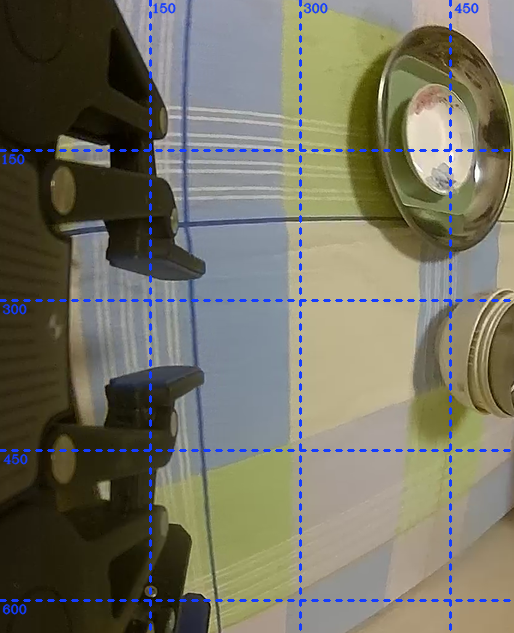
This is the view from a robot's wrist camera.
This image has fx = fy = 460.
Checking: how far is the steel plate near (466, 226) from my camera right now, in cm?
The camera is 40.7 cm from the steel plate near (466, 226).
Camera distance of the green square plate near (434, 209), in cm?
It's roughly 39.7 cm from the lens.
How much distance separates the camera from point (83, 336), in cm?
I'd say 26.6 cm.
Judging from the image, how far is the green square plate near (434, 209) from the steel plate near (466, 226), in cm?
About 4.1 cm apart.
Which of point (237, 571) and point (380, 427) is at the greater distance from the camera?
Probably point (380, 427).
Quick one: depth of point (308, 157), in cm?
Close to 33.0 cm.
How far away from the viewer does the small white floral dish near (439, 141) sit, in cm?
39.3 cm from the camera.
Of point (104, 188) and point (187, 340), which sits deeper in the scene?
It's point (187, 340).
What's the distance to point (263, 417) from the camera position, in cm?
Point (263, 417) sits about 34.3 cm away.
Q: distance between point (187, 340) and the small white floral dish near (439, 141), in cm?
About 30.0 cm apart.
